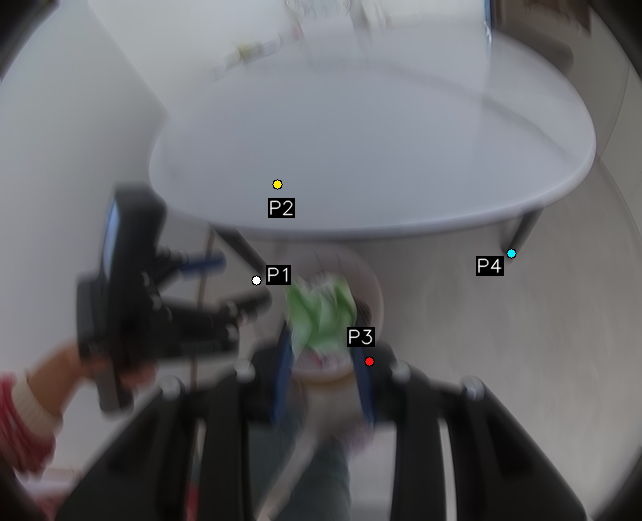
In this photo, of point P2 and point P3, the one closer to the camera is point P3.
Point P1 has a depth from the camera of 1118 mm.
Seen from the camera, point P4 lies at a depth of 841 mm.
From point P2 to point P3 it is 272 mm.
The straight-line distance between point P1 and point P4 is 1156 mm.
